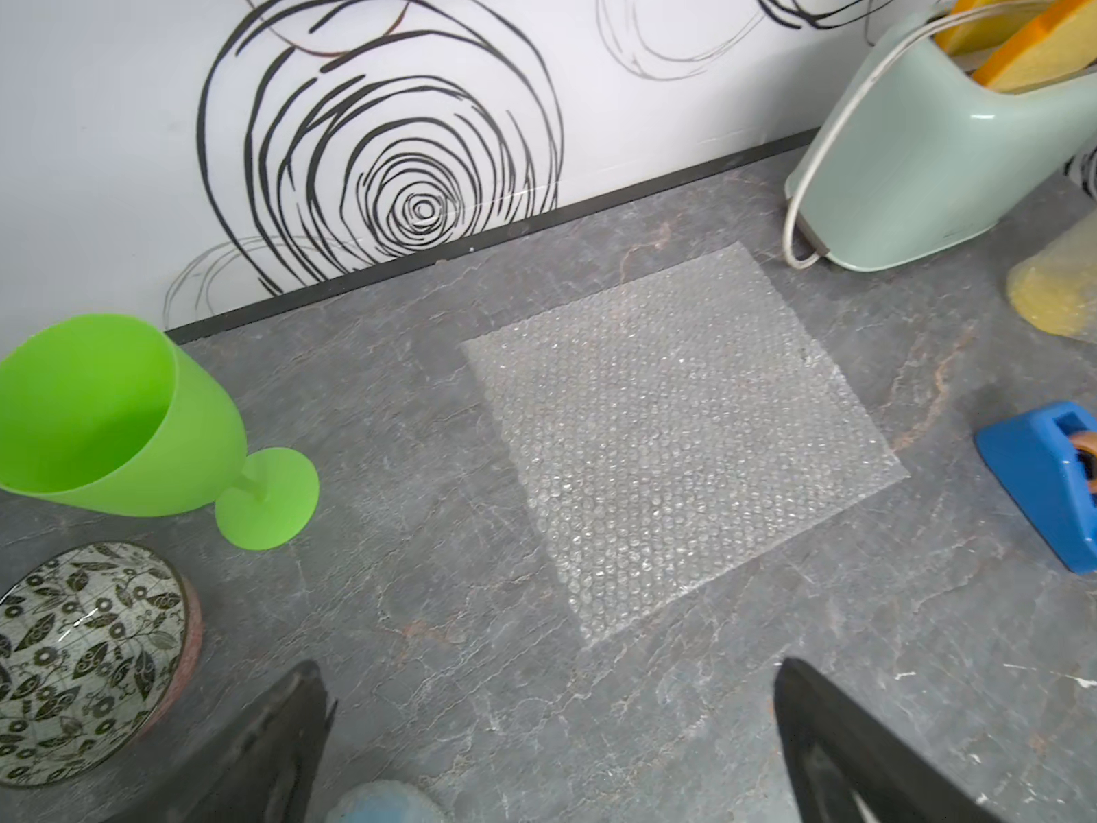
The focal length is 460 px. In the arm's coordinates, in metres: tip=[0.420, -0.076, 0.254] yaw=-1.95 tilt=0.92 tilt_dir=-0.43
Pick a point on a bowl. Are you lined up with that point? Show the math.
Bowl: at (84, 649)
Going straight down, the gripper lands at: (529, 661)
Gap right in the picture ≈ -0.283 m
Gap up in the picture ≈ 0.009 m
Picture right, in the arm's axes = (cos(yaw), sin(yaw)) = (cos(-1.95), sin(-1.95)) = (-0.370, -0.929)
Picture up, in the arm's axes = (-sin(yaw), cos(yaw)) = (0.929, -0.370)
Move = gap right * picture right + gap up * picture up = -0.283 * (-0.370, -0.929) + 0.009 * (0.929, -0.370) = (0.113, 0.260) m
Goal = tip + move = (0.420, -0.076) + (0.113, 0.260) = (0.533, 0.184) m
Distance to move = sqrt(0.113^2 + 0.260^2) = 0.283 m
Lined up (within 0.02 m)? 0.283 >= 0.02, so no
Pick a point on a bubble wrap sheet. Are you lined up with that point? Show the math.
Bubble wrap sheet: at (692, 435)
Going straight down, the gripper lands at: (529, 661)
Gap right in the picture ≈ 0.135 m
Gap up in the picture ≈ 0.157 m
Picture right, in the arm's axes = (cos(yaw), sin(yaw)) = (cos(-1.95), sin(-1.95)) = (-0.370, -0.929)
Picture up, in the arm's axes = (-sin(yaw), cos(yaw)) = (0.929, -0.370)
Move = gap right * picture right + gap up * picture up = 0.135 * (-0.370, -0.929) + 0.157 * (0.929, -0.370) = (0.096, -0.184) m
Goal = tip + move = (0.420, -0.076) + (0.096, -0.184) = (0.516, -0.260) m
Distance to move = sqrt(0.096^2 + (-0.184)^2) = 0.208 m
Lined up (within 0.02 m)? 0.208 >= 0.02, so no
